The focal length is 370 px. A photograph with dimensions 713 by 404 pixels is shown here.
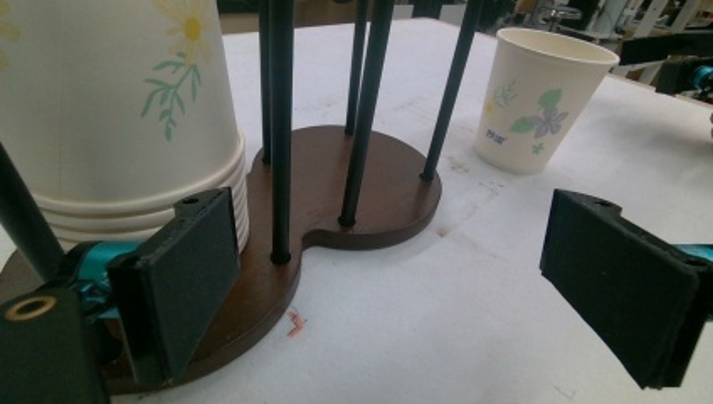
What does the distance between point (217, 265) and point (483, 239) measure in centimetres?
14.7

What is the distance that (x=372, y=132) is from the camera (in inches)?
9.92

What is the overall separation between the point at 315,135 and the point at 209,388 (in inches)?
6.29

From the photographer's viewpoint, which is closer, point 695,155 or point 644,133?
point 695,155

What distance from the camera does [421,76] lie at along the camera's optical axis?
0.396 metres

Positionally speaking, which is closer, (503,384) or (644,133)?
(503,384)

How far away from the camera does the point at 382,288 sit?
15.9 cm

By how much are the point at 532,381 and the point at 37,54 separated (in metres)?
0.175

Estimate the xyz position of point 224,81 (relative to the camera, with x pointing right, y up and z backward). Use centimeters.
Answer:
(-4.1, 3.8, -11.4)

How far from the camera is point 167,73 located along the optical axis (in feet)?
0.304

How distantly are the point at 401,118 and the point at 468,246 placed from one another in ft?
0.485

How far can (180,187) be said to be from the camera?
0.107 m

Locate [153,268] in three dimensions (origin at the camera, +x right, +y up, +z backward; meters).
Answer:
(-0.034, -0.011, -0.060)

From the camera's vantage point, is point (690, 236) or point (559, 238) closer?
point (559, 238)

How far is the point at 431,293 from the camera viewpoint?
0.525 feet

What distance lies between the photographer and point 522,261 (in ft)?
0.605

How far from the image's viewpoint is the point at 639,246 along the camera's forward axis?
6.7 cm

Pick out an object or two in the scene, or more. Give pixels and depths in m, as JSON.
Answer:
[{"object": "single upright paper cup", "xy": [542, 96], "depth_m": 0.219}, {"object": "dark wooden cup rack", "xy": [370, 194], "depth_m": 0.194}]
